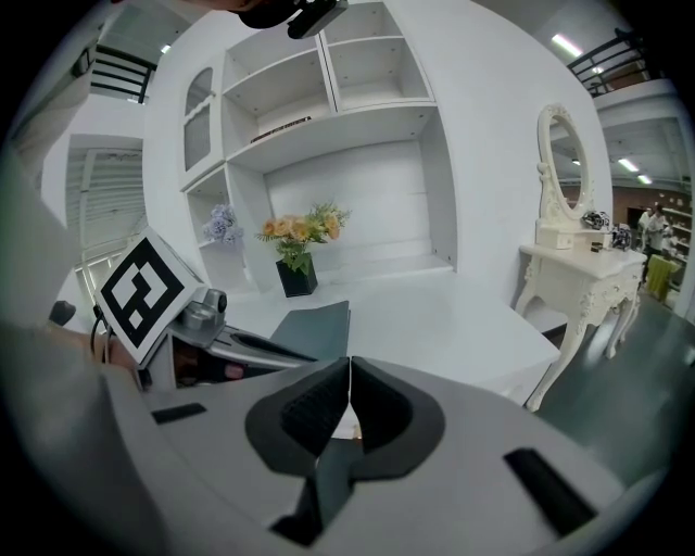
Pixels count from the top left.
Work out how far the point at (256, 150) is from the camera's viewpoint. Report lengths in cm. 42.9 centimeters
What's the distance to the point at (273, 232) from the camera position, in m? 0.326 meters
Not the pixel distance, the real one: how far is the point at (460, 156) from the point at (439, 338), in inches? 23.8 inches
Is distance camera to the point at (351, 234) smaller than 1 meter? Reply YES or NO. YES
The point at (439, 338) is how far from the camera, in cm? 24.8 centimeters
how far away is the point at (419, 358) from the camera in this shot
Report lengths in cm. 21.9 centimeters
